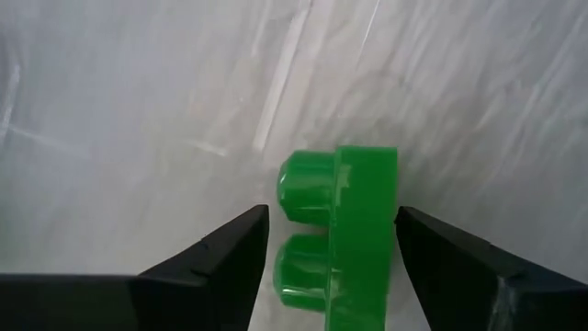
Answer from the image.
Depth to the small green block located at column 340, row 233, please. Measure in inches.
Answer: The small green block located at column 340, row 233 sits about 3.6 inches away.
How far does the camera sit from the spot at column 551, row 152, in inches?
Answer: 4.5 inches.
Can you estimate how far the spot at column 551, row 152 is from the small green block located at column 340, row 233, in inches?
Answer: Somewhere around 3.6 inches.
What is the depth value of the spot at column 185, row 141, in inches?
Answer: That's 5.3 inches.
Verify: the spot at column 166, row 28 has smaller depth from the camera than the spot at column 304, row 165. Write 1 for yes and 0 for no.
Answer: 0
